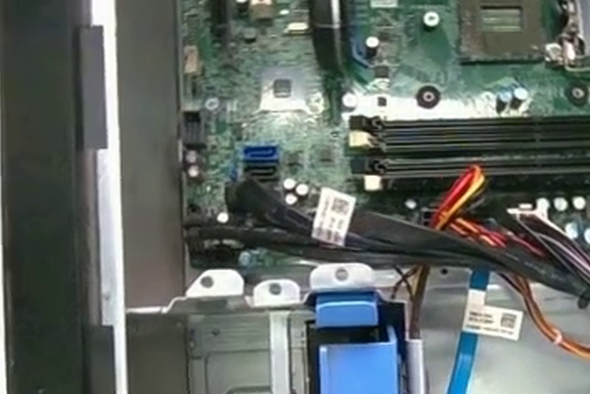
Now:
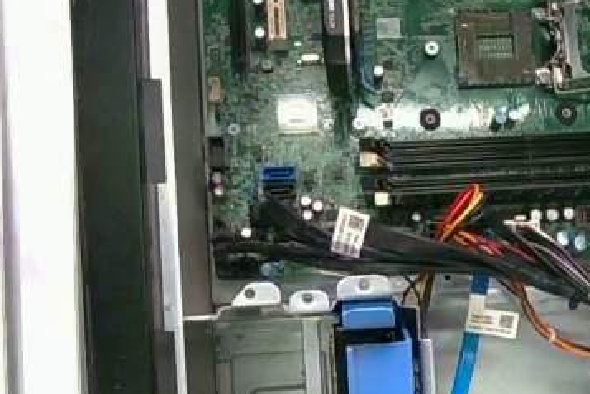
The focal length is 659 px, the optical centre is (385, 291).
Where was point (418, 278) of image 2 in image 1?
[411, 271]
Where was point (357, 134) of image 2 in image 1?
[347, 112]
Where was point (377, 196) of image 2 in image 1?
[368, 179]
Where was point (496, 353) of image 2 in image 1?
[495, 355]
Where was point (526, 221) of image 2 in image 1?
[532, 210]
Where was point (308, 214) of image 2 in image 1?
[291, 198]
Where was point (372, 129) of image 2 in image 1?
[364, 107]
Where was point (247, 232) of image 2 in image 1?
[223, 217]
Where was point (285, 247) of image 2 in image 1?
[262, 233]
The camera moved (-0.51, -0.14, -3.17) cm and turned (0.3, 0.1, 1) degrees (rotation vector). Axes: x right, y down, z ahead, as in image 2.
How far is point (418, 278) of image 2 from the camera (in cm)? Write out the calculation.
In image 1: (411, 271)
Lens distortion: small
With the camera's turn undone = (411, 271) rotated by (-0.3, -0.1, -1) degrees = (410, 274)
Parallax in x = 410 - 418 = -8 px, too small to triangulate
Estimated depth ~ 30.4 cm
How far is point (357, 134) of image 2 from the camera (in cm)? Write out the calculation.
In image 1: (347, 112)
Lens distortion: small
With the camera's turn undone = (347, 112) rotated by (-0.3, -0.1, -1) degrees = (343, 116)
Parallax in y = 116 - 134 = -18 px
Pixels from centre = 116 - 291 = -175 px
Depth = (focal length * move down - pixels from centre * move ahead) / parallax = (659 * (-0.14) - (-175) * (-3.17)) / (-18) = (-92.26 - 554.75) / (-18) = -647.01 / (-18) = 35.9 cm
